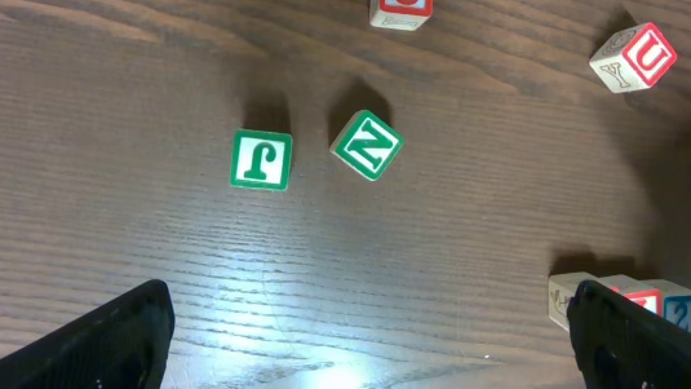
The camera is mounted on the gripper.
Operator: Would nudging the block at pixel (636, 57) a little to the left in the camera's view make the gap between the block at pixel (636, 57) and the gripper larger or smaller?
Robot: Smaller
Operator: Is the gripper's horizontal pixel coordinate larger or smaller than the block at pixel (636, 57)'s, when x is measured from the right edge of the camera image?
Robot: Larger
